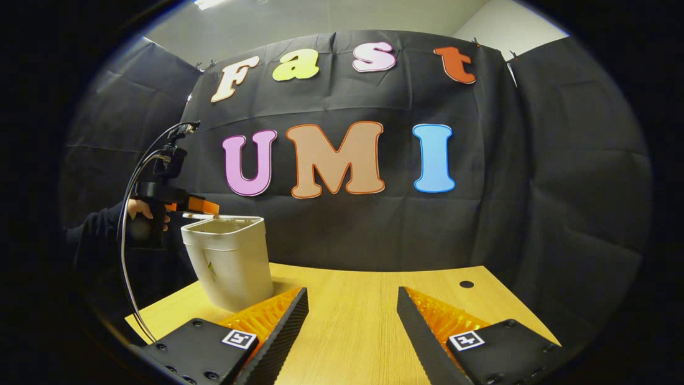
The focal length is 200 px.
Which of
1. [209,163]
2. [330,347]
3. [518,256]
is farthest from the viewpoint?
[209,163]

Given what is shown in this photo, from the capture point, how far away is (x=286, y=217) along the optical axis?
80.9cm

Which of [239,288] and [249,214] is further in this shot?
[249,214]

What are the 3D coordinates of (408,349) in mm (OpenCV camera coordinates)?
(131, 352, 277)

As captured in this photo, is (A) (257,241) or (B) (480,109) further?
(B) (480,109)

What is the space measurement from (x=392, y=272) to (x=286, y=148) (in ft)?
2.318

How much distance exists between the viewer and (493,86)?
63.9 centimetres

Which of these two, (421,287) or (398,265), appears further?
(398,265)

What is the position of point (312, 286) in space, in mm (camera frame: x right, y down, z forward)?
(-96, 329, 575)

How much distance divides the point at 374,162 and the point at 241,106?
0.714 metres

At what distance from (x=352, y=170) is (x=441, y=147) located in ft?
1.169

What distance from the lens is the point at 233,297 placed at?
0.408 m

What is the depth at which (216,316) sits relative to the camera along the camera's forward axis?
362 millimetres

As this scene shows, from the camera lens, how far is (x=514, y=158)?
25.26 inches

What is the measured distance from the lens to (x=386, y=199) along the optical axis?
2.428 feet

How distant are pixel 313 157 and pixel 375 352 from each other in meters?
0.737

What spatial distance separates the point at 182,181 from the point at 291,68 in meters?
0.897

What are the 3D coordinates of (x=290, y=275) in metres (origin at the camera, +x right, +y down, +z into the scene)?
(-0.185, 0.326, 0.649)

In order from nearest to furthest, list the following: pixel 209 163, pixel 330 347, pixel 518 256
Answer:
pixel 330 347
pixel 518 256
pixel 209 163

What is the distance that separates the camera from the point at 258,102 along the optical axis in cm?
82.2

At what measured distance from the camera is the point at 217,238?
39.6 cm

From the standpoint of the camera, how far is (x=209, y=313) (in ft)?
1.207

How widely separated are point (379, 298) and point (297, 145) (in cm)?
68.7
